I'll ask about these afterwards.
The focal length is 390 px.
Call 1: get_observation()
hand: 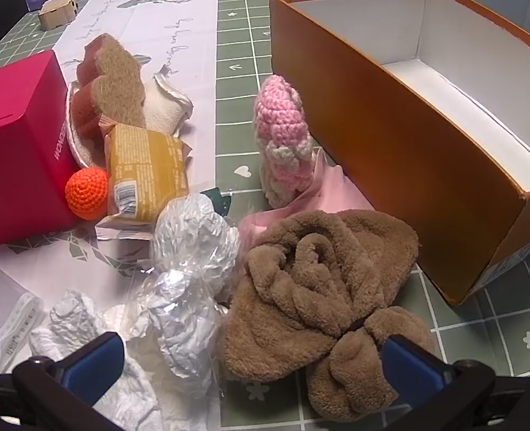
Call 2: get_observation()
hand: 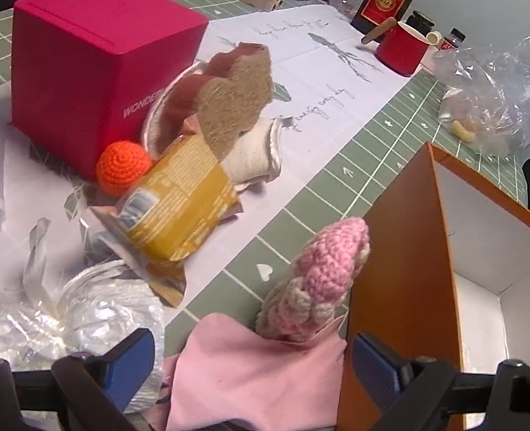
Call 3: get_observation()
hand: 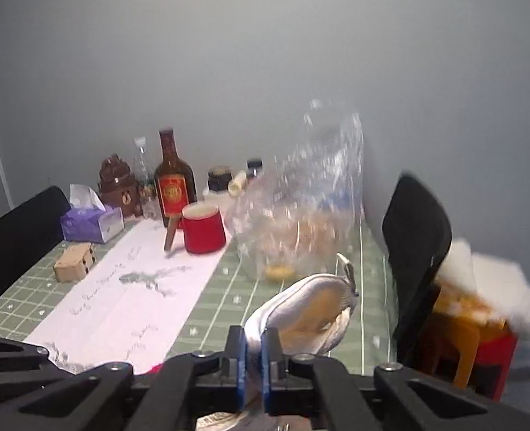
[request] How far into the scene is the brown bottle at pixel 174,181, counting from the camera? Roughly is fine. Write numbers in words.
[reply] Ninety-six centimetres
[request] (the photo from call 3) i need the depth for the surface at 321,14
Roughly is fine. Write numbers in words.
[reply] Ninety centimetres
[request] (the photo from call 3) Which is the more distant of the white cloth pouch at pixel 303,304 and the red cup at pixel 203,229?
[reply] The red cup
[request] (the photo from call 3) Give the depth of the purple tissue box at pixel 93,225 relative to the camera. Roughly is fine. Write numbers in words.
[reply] Ninety-five centimetres
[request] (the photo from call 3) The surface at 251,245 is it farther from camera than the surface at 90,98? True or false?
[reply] False
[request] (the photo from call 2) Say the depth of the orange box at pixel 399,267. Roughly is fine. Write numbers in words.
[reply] Twenty-seven centimetres
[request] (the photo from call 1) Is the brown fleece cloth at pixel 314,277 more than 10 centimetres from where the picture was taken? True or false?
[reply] True
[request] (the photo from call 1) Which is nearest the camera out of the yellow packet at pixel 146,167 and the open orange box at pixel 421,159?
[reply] The open orange box
